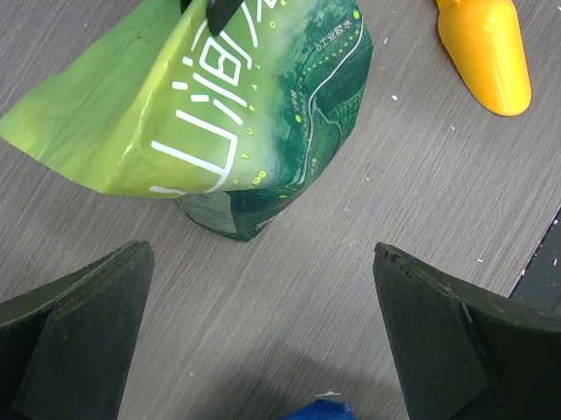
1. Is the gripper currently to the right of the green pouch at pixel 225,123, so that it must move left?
yes
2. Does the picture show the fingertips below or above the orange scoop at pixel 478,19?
below
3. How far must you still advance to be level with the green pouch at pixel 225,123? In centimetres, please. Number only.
6.2
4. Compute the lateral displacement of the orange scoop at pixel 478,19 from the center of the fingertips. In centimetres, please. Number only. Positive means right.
18.2
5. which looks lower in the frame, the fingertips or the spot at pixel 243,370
the spot at pixel 243,370
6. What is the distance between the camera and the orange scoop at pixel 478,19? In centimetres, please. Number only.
32.1
